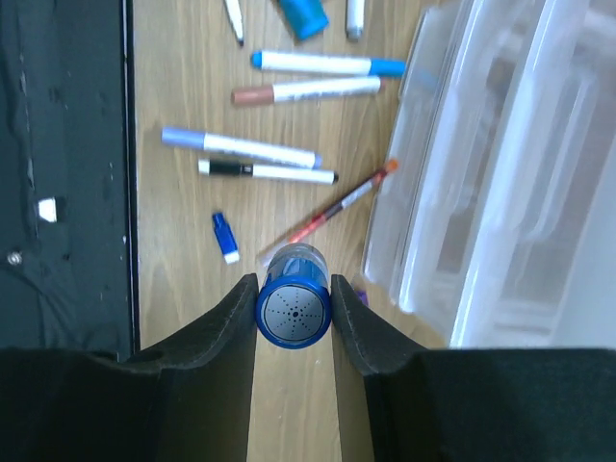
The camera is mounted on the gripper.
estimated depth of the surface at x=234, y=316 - 0.100m.
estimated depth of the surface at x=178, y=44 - 0.272m.
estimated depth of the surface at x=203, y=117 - 0.287m.
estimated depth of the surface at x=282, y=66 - 0.285m.
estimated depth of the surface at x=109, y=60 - 0.265m.
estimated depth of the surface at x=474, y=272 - 0.207m.
